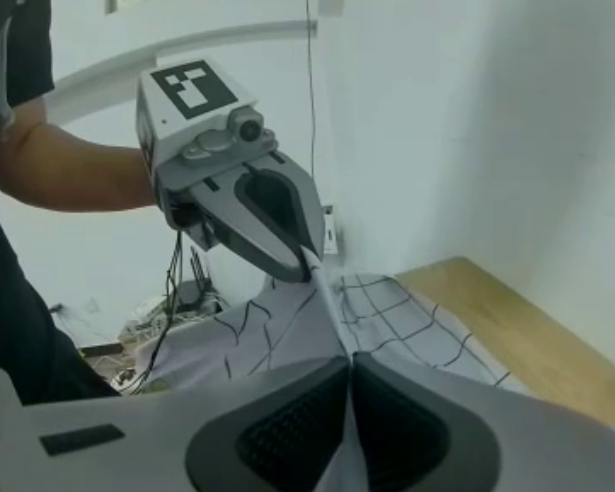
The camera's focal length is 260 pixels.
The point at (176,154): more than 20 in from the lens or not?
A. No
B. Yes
A

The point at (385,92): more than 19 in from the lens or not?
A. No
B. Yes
B

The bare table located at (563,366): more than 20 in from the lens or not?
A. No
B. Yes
A

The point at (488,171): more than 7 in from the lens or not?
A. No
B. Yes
B

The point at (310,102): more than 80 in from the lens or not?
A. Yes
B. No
B

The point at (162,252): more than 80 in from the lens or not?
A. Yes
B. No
B

